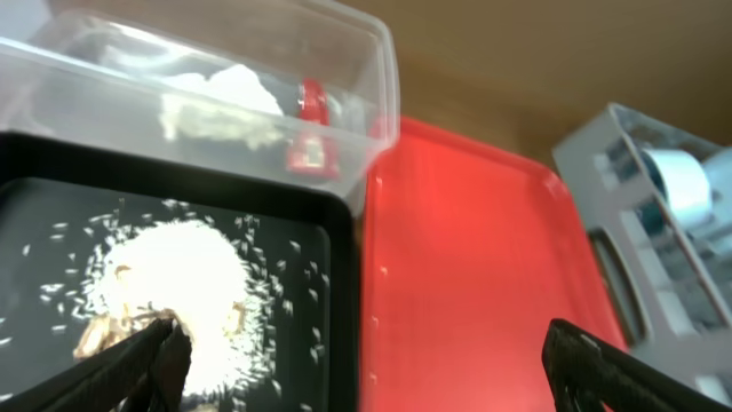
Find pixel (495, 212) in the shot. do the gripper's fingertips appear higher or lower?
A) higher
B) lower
B
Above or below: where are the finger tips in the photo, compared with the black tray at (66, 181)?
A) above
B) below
B
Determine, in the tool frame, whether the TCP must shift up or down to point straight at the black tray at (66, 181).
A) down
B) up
A
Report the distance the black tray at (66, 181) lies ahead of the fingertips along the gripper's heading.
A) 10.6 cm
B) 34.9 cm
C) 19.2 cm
C
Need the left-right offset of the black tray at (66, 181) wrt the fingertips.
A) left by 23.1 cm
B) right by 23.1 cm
A
